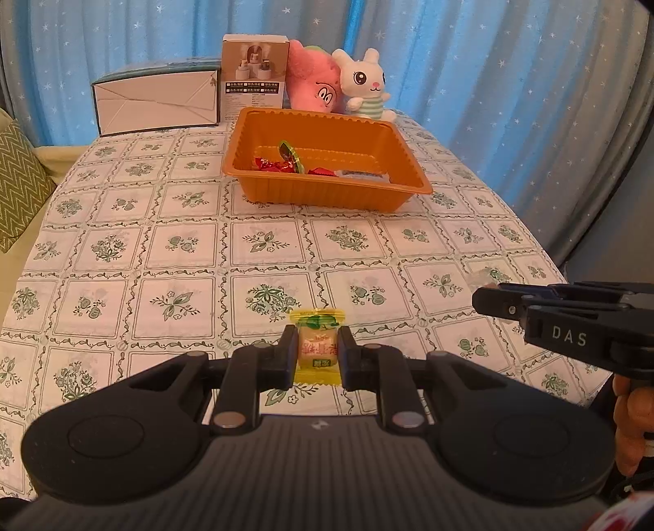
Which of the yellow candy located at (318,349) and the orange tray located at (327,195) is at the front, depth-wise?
the yellow candy
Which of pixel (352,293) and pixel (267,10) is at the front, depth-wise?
pixel (352,293)
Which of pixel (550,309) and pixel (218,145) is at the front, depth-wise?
pixel (550,309)
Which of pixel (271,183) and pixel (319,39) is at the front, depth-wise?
pixel (271,183)
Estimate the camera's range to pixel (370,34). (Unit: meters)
roughly 0.652 m
